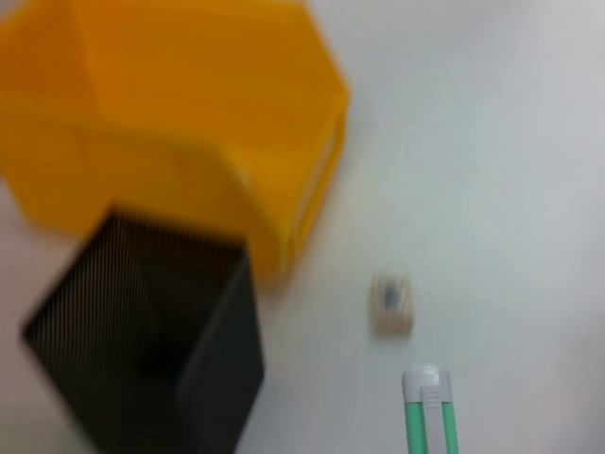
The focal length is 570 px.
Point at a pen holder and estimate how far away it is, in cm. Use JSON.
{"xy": [152, 330], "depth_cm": 32.2}
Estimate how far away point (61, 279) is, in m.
0.25
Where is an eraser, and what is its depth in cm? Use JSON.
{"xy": [392, 303], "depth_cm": 34.8}
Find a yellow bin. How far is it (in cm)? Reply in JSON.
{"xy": [190, 123], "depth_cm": 45.9}
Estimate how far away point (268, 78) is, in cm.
41.0
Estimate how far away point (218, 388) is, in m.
0.26
